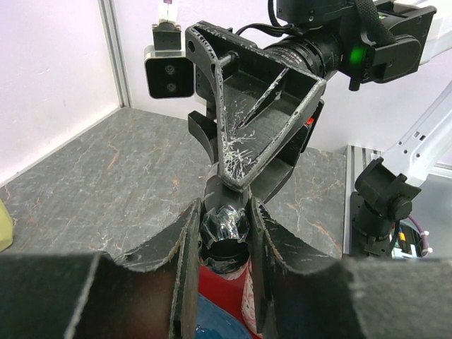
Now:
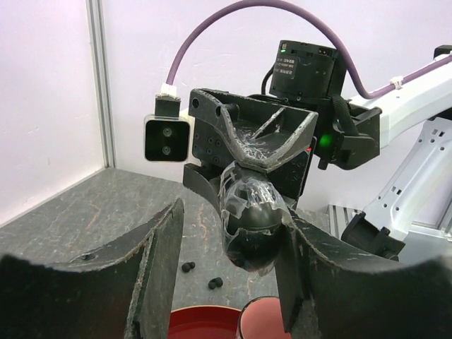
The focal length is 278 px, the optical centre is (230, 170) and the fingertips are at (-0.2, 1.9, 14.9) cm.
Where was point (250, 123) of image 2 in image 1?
[251, 78]
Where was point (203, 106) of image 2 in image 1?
[199, 53]
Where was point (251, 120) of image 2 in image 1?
[252, 73]
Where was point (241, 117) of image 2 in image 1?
[242, 69]
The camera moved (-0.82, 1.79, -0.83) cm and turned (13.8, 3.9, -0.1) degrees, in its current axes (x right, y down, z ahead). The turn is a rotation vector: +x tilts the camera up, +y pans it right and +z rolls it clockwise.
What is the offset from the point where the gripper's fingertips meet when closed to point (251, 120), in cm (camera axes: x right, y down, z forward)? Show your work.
In image 1: (252, 73)
Lens distortion: small
Corrected for the turn = (252, 73) rotated by (-13.8, -3.9, 0.1) degrees = (232, 144)
Disparity in y = 144 - 120 = 24 px
Pixels from centre = 144 - 170 = -26 px
Depth = (focal length · move down - pixels from centre · move ahead) / disparity = (278 · 1.79 - (-26) · (-0.83)) / 24 = (497.62 - 21.58) / 24 = 476.04 / 24 = 19.8 cm
Right of the camera = (x - centre x) · depth / focal length = (251 - 230) · 19.8 / 278 = 1.5 cm
Down from the camera = (y - centre y) · depth / focal length = (120 - 170) · 19.8 / 278 = -3.6 cm
From the fingertips = (right, down, depth) - fingertips = (1.5, -3.6, 19.8) - (-0.2, 1.9, 14.9) = (1.7, -5.5, 4.9) cm
Would the fingertips close on that exact spot? no
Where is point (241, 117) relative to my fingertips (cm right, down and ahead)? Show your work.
In image 1: (242, 69)
Lens distortion: small
Corrected for the turn = (242, 69) rotated by (-13.8, -3.9, 0.1) degrees = (223, 140)
Disparity in y = 140 - 117 = 23 px
Pixels from centre = 140 - 170 = -30 px
Depth = (focal length · move down - pixels from centre · move ahead) / disparity = (278 · 1.79 - (-30) · (-0.83)) / 23 = (497.62 - 24.9) / 23 = 472.72 / 23 = 20.6 cm
Right of the camera = (x - centre x) · depth / focal length = (241 - 230) · 20.6 / 278 = 0.8 cm
Down from the camera = (y - centre y) · depth / focal length = (117 - 170) · 20.6 / 278 = -3.9 cm
From the fingertips = (right, down, depth) - fingertips = (0.8, -3.9, 20.6) - (-0.2, 1.9, 14.9) = (1.0, -5.8, 5.7) cm
Would the fingertips close on that exact spot? no
